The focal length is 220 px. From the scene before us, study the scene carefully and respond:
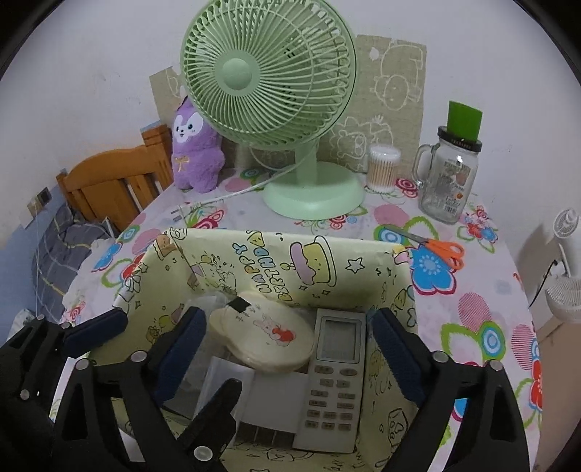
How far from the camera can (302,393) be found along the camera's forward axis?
0.130 m

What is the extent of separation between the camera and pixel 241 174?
1.503 ft

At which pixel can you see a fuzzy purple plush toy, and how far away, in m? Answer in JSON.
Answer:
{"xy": [196, 153], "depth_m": 0.374}

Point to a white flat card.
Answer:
(276,399)

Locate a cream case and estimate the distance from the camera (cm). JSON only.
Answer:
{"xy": [265, 338], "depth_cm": 14.5}

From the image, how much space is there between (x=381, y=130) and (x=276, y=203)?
0.809 ft

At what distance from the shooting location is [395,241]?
0.907 ft

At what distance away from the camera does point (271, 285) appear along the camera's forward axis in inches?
7.41

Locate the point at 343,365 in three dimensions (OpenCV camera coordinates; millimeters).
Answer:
(42, 90, 152)

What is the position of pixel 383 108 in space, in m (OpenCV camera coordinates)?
(0.172, -0.257, 0.322)

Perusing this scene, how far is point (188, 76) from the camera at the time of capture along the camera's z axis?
0.651 feet

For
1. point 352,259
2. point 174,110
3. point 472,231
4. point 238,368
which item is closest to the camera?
point 238,368

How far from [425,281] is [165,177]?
60.7 cm

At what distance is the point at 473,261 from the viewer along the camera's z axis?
0.763ft

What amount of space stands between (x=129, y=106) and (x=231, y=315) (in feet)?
2.132

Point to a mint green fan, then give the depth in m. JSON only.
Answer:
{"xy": [269, 73], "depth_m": 0.159}

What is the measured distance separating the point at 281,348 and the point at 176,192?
0.435 meters

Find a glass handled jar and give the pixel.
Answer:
(447, 178)

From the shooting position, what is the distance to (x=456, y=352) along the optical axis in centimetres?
15.9

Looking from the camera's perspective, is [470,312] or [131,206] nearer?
[470,312]

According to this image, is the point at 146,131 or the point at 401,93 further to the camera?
the point at 146,131

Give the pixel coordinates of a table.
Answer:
(483,338)

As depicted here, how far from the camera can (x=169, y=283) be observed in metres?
0.176
